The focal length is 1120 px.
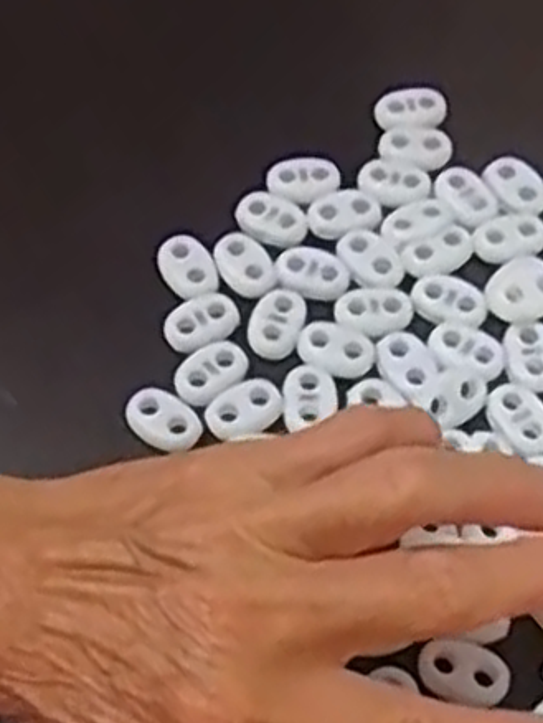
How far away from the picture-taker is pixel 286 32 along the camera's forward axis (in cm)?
57.3

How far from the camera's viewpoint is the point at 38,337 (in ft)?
2.14

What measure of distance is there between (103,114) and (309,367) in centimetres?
27.3

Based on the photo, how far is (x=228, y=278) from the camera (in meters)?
0.34

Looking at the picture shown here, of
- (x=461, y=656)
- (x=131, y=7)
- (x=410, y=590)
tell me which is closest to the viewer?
(x=410, y=590)

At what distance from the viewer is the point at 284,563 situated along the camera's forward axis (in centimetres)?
23.9

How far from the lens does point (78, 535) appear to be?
10.01 inches

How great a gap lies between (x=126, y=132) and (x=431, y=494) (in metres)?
0.38

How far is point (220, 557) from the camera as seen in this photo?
0.783 feet

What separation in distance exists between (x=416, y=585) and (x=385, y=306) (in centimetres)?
11.8

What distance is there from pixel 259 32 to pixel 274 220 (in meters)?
0.25

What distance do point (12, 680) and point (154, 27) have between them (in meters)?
0.36

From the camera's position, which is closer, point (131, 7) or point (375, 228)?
point (375, 228)

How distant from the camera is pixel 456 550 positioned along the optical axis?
23.9 cm

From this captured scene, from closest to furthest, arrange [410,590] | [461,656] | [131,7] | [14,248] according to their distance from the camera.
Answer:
[410,590] → [461,656] → [131,7] → [14,248]

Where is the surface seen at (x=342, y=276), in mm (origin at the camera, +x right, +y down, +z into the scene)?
(21, -25, 340)

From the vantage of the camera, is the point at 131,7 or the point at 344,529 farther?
the point at 131,7

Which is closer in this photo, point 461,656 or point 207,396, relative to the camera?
point 461,656

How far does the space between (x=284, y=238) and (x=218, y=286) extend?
2.7cm

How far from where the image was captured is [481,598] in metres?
0.23

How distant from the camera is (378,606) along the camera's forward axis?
0.773 ft

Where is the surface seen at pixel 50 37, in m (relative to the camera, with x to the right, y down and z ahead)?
(-0.096, -0.139, 0.494)

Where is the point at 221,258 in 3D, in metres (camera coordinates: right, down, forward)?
(-0.015, -0.030, 0.341)
